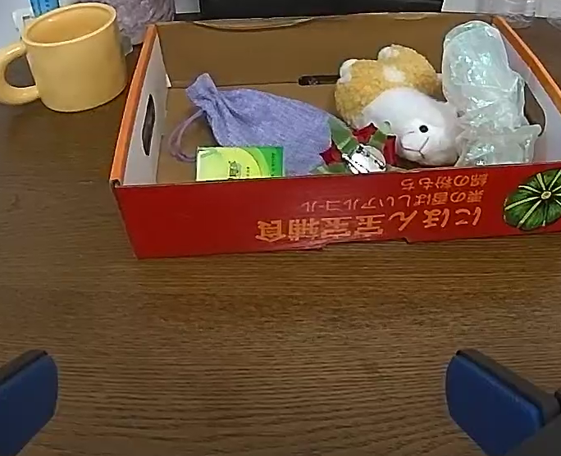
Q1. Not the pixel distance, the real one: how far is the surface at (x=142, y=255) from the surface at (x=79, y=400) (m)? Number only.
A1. 0.117

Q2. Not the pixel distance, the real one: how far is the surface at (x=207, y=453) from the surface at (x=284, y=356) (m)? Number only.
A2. 0.077

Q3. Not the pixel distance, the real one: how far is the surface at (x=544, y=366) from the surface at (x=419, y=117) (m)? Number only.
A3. 0.209

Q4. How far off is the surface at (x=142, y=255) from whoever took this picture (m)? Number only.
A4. 0.420

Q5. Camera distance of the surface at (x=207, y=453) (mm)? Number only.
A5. 317

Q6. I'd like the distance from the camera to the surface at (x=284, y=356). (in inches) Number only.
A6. 14.3

